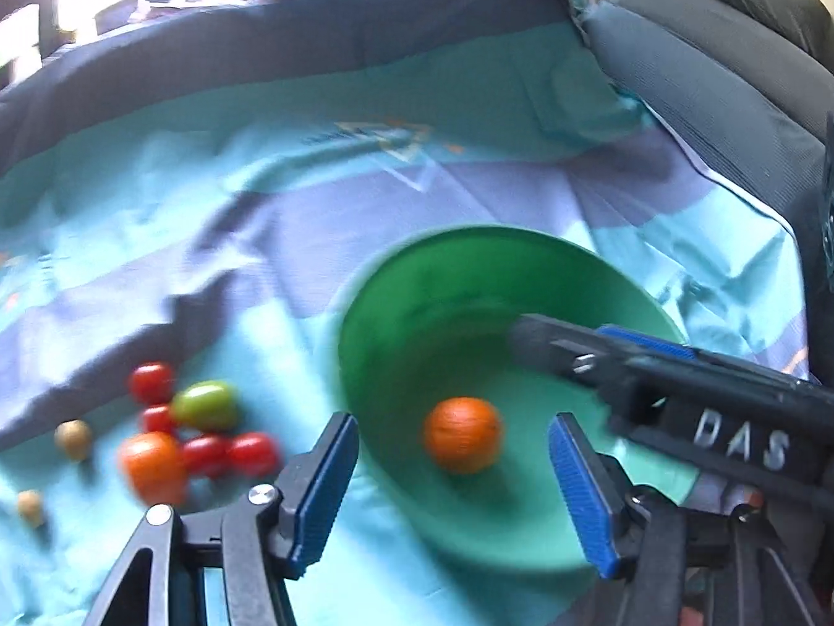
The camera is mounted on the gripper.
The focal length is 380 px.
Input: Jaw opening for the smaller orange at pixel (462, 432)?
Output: 4.1 centimeters.
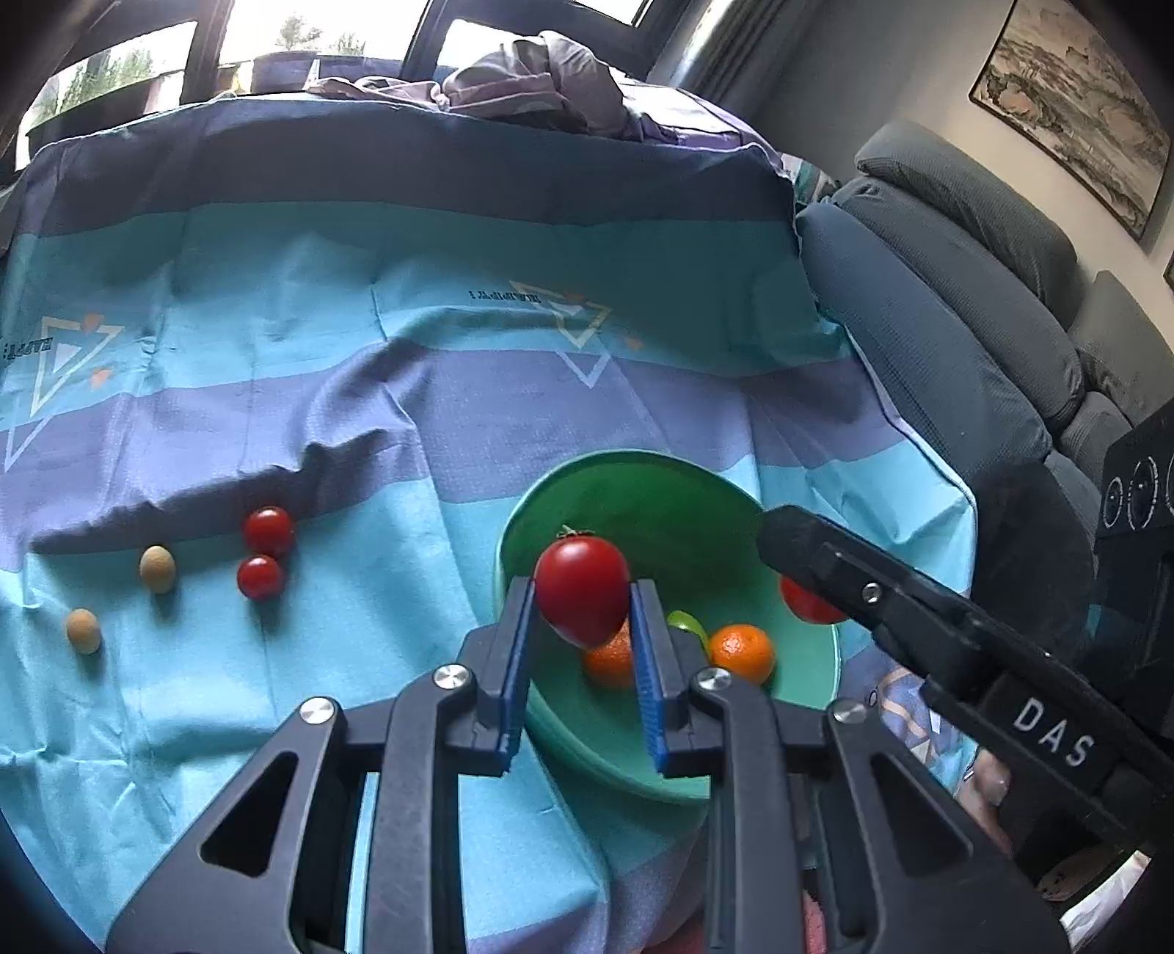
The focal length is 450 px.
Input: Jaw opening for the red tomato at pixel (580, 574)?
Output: 2.5 centimeters.
